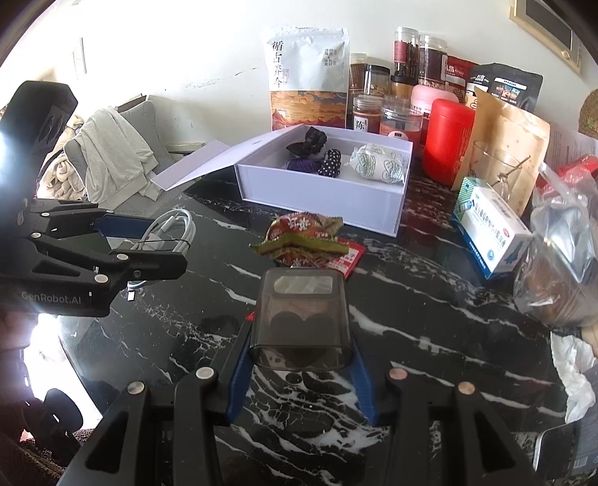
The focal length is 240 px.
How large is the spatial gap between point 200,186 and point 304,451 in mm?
428

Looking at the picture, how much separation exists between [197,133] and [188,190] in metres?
0.677

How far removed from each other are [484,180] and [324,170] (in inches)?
9.71

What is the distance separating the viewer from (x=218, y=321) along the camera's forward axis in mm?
207

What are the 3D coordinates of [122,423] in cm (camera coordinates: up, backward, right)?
(-5.3, -4.1, -5.4)

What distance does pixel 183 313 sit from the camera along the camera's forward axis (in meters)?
0.215

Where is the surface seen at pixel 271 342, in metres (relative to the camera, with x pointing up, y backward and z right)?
(-0.039, -0.090, -0.011)

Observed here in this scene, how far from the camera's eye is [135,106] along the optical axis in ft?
2.462

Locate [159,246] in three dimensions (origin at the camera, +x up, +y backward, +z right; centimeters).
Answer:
(-0.1, -17.3, -11.4)

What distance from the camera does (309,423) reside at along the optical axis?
0.453 ft

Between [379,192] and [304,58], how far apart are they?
0.359m

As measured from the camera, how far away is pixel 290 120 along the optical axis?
1.588 ft

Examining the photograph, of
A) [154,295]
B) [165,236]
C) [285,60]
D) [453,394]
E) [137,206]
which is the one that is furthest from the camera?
[137,206]

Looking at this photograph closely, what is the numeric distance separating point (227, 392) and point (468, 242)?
32.3 cm

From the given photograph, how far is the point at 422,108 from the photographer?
0.390 meters

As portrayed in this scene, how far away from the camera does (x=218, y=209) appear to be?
345mm

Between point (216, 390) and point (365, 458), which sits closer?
point (216, 390)

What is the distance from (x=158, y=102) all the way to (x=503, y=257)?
133.3cm

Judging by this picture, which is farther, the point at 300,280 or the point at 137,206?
the point at 137,206

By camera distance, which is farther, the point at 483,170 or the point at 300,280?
the point at 483,170

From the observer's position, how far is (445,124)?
31.9cm

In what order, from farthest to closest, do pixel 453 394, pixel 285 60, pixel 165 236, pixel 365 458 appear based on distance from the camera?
1. pixel 285 60
2. pixel 165 236
3. pixel 365 458
4. pixel 453 394

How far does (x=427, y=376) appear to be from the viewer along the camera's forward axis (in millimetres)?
155
